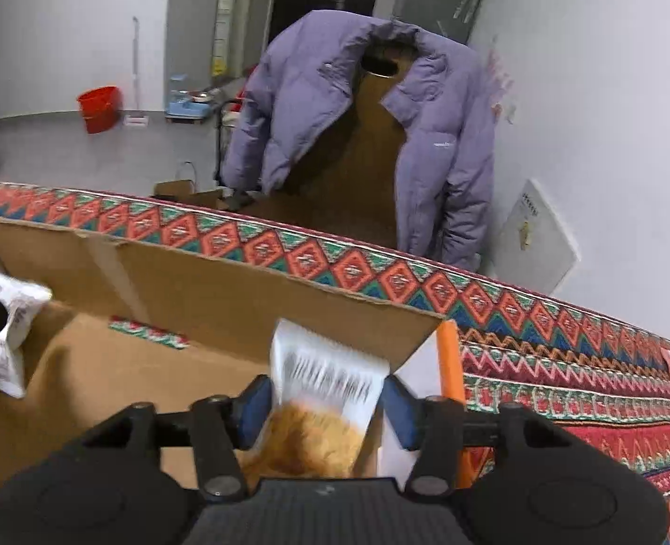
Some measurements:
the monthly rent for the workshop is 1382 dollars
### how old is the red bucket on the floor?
can't tell from the photo

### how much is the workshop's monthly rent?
1382 dollars

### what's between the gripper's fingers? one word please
packet

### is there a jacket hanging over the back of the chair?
yes, there is

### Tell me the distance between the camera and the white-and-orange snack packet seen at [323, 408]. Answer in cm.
15.6cm

